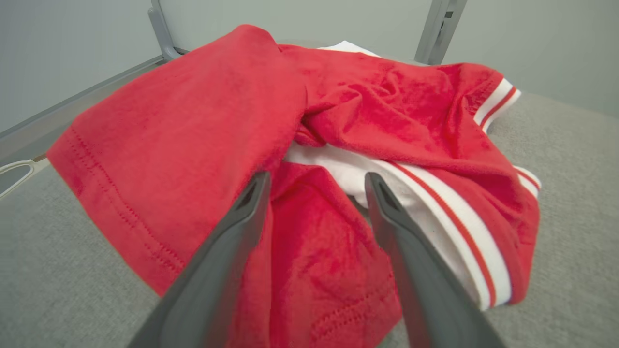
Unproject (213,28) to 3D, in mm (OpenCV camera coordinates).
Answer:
(-311, -447, 753)

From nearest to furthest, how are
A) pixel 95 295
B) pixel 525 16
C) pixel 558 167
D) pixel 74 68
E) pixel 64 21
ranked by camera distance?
pixel 95 295
pixel 558 167
pixel 525 16
pixel 64 21
pixel 74 68

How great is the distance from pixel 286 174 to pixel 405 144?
68mm

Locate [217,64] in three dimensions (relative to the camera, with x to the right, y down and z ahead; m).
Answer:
(-0.055, -0.061, 0.139)

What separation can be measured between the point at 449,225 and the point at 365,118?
0.250 ft

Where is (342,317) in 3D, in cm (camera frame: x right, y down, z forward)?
(1.3, 5.8, 8.9)

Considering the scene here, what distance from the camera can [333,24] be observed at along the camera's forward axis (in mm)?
578

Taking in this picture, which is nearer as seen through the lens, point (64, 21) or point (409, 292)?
point (409, 292)

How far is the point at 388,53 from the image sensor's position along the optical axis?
1.853 feet

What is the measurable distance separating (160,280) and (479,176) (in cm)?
14.9

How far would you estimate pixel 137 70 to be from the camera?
2.768 feet

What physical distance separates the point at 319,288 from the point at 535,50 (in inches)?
24.69

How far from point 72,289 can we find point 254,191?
0.118 m

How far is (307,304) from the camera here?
8.8 cm

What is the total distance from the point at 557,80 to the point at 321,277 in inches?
25.69

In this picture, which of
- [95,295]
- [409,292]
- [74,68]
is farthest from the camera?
[74,68]

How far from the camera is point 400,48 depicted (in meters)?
0.545

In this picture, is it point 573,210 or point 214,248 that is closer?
point 214,248

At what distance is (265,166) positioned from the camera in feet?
0.324

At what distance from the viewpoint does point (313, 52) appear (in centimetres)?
19.9

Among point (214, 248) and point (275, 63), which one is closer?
point (214, 248)

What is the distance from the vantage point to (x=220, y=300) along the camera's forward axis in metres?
0.060

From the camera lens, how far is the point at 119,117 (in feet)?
0.440
